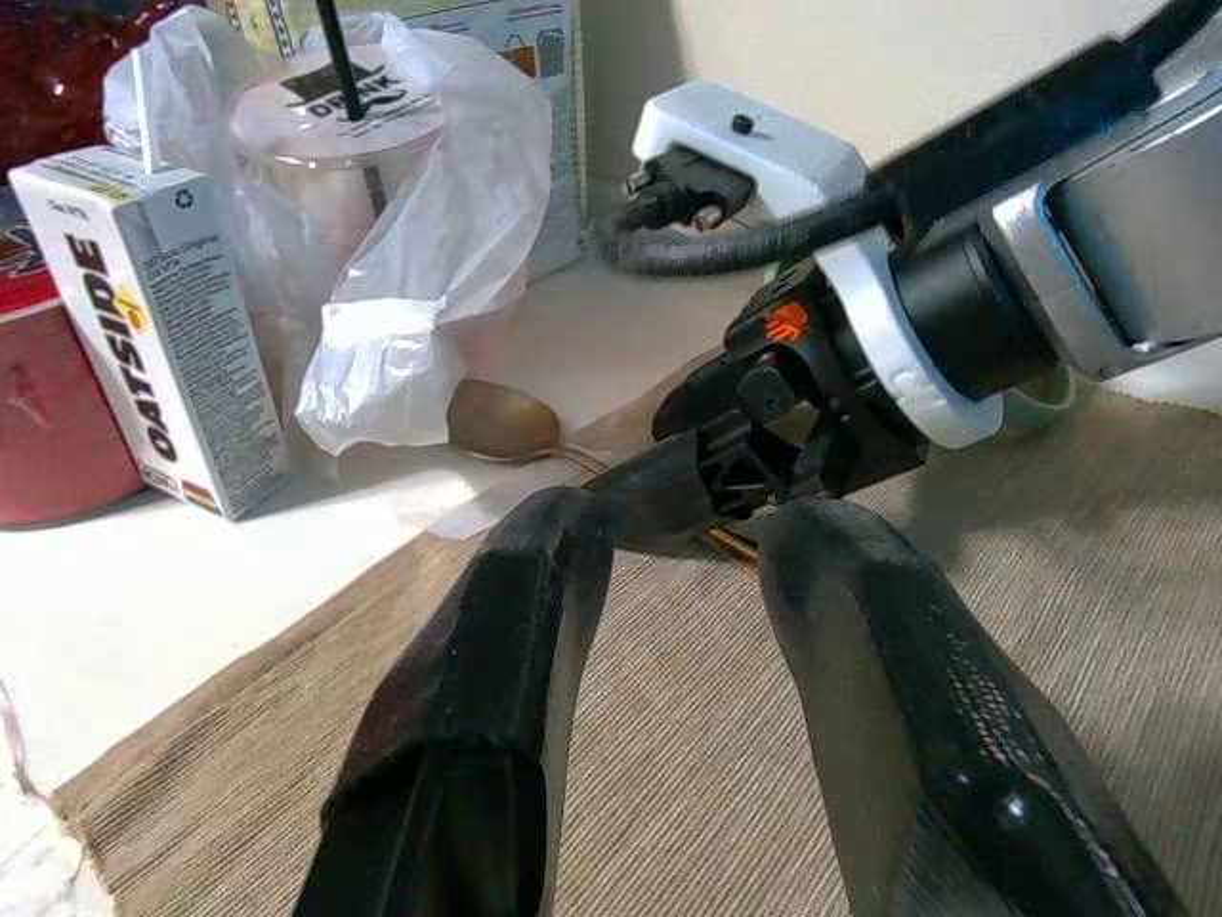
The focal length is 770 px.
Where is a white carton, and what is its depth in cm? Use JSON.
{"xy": [128, 239], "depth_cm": 21.0}
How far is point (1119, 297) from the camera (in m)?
0.15
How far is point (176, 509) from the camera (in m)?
0.29
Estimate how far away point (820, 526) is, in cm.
9.0
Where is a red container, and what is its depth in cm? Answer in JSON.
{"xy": [65, 463], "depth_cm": 27.1}
